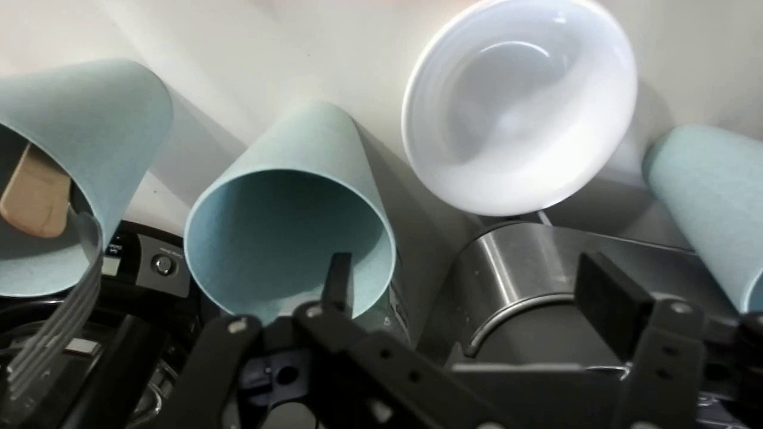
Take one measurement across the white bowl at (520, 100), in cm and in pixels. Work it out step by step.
Real size ≈ 13.2 cm
Opposite edges: (403, 107), (633, 107)
Apparent size = 633 − 403 = 230 px
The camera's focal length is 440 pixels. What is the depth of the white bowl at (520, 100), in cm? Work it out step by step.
Depth = focal length × real size ÷ apparent size = 440 × 13.2 ÷ 230 = 25.3 cm
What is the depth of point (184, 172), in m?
0.304
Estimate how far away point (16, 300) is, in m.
0.298
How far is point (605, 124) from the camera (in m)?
0.263
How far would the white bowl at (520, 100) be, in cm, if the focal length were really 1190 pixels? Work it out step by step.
Depth = focal length × real size ÷ apparent size = 1190 × 13.2 ÷ 230 = 68.3 cm
